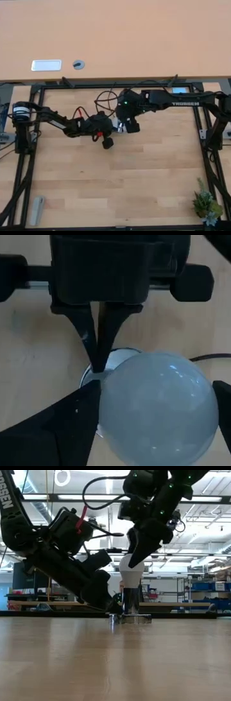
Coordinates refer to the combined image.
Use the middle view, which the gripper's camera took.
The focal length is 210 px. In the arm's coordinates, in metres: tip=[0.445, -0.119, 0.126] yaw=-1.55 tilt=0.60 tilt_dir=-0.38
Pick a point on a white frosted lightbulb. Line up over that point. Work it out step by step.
White frosted lightbulb: at (157, 405)
Going straight down, the gripper lands at: (157, 386)
Offset right in the image: about -0.005 m
Offset up in the image: about -0.009 m
Image right, in the arm's axes = (cos(yaw), sin(yaw)) = (cos(-1.55), sin(-1.55)) = (0.021, -1.000)
Image up, in the arm's axes = (-sin(yaw), cos(yaw)) = (1.000, 0.021)
Move = offset right * image right + offset up * image up = -0.005 * (0.021, -1.000) + (-0.009) * (1.000, 0.021) = (-0.009, 0.005) m
Target = tip + move = (0.445, -0.119) + (-0.009, 0.005) = (0.436, -0.114) m
Length of the move = sqrt((-0.009)^2 + 0.005^2) = 0.010 m
Already lined up (within 0.02 m)? 0.010 < 0.02, so yes
